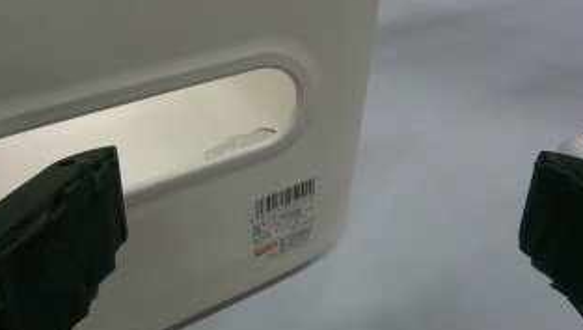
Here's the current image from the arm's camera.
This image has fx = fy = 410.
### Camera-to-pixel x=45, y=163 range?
247 mm.

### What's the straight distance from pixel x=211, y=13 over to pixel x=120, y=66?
25 mm.

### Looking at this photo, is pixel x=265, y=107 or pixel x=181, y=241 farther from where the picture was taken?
Pixel x=265, y=107.

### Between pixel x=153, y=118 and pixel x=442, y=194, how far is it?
196 mm.

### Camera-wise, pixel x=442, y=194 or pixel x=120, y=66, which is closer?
Pixel x=120, y=66.

